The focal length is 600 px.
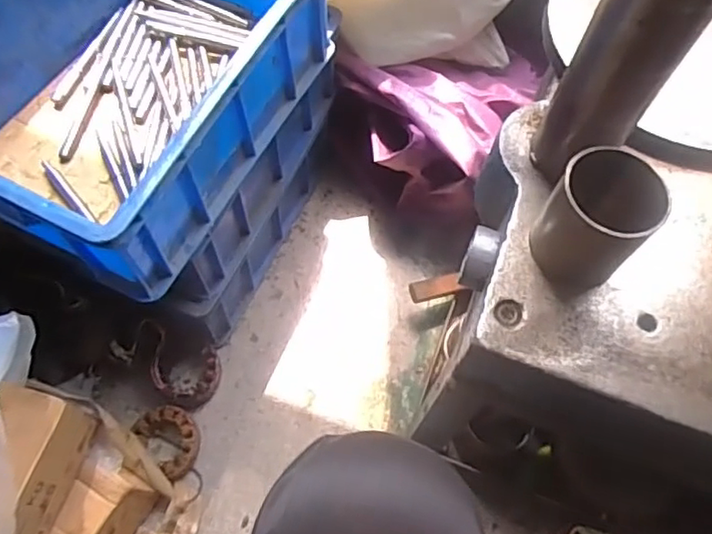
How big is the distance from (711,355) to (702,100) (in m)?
0.241

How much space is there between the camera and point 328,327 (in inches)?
35.24

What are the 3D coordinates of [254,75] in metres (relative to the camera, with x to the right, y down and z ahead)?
(-0.101, -0.192, 0.584)

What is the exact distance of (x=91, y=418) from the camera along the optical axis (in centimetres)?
70.5

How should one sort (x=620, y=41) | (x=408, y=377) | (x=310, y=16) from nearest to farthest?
(x=620, y=41) < (x=310, y=16) < (x=408, y=377)

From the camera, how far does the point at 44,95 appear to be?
2.246 ft

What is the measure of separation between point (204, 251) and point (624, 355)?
439 millimetres

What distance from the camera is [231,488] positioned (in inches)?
31.98

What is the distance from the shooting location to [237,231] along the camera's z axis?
759 mm

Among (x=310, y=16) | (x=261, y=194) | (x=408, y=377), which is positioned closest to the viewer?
(x=310, y=16)

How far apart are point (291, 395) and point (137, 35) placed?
0.513 m

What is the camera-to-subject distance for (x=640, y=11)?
336 mm

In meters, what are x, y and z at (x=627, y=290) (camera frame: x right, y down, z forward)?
(0.204, 0.016, 0.454)

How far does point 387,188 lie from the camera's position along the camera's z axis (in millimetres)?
969

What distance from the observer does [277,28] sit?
587mm

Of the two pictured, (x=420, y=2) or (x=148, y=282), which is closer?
(x=148, y=282)

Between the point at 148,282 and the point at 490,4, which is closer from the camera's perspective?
the point at 148,282

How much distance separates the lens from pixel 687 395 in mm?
423

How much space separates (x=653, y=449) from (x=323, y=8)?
2.104 ft

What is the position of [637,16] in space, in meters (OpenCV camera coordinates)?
(0.167, -0.149, 0.340)

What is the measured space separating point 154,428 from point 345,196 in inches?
17.35

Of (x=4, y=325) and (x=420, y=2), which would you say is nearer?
(x=4, y=325)

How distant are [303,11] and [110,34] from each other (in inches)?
10.32
